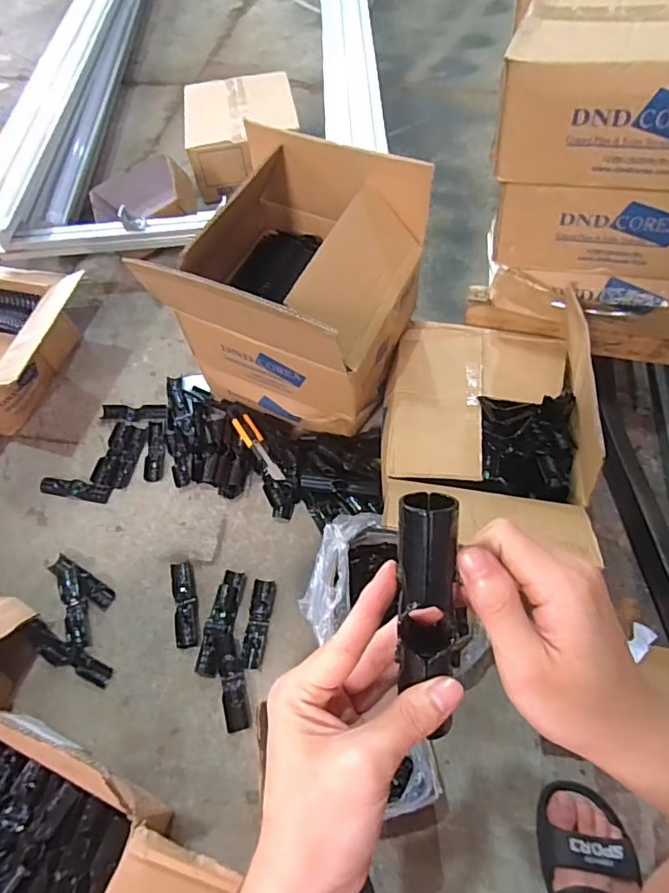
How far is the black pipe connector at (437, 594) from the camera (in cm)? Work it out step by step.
Edge pixels: (433, 493), (433, 679)
True size: about 9.9 cm
Size in pixels = 679 - 493 = 186 px
Focal length: about 530 px
Distance = focal length * true size / size in pixels = 530 * 9.9 / 186 = 28.2 cm
